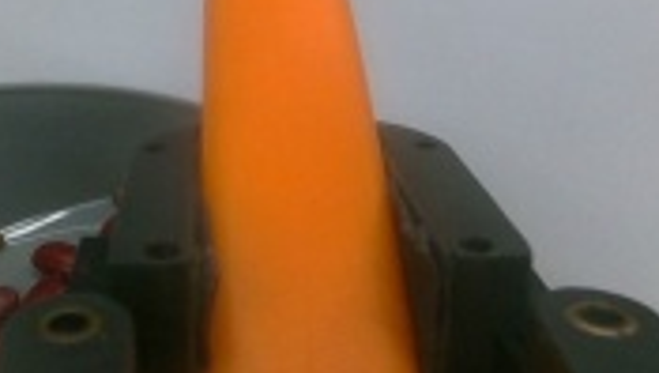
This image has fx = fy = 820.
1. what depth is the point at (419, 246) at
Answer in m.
The camera is 0.086 m from the point at (419, 246).
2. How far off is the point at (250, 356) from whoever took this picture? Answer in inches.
Approximately 3.2 in.
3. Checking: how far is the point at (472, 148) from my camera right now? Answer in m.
Somewhere near 0.217 m.
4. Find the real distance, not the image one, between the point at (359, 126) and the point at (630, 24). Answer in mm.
About 176 mm.
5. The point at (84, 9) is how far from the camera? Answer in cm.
About 23.9 cm.
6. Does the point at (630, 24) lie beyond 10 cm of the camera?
Yes.
